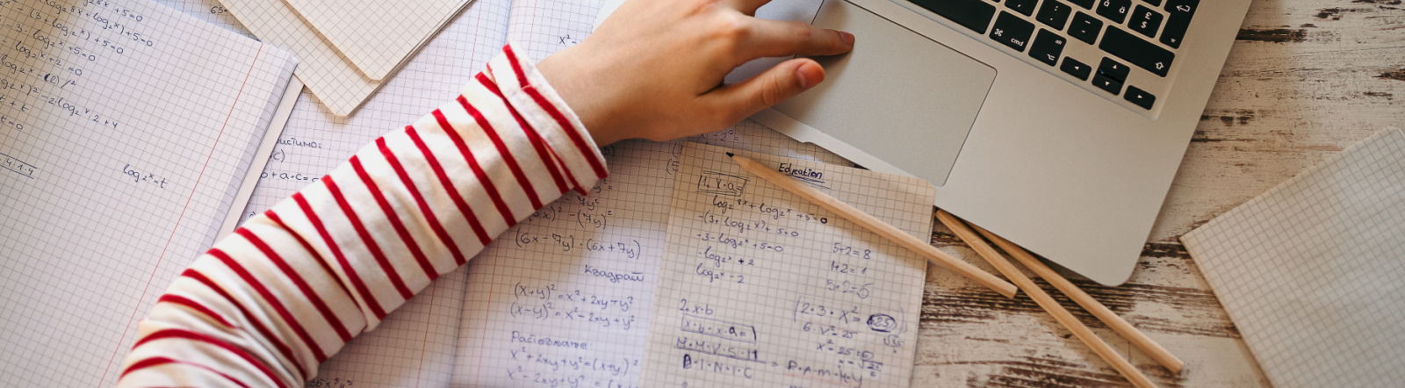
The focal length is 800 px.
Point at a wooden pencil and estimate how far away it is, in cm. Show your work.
Pixel: (878, 226)
Edge pixels: (727, 154), (1013, 292)
Size in the image = √((1013 - 727)² + (292 - 154)²) = 318 px
Physical size ≈ 16.8 cm
Depth = focal length · physical size / size in the image = 800 · 16.8 / 318 = 42.3 cm
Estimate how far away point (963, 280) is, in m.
0.434
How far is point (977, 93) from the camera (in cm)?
42.0
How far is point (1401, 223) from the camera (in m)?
0.415
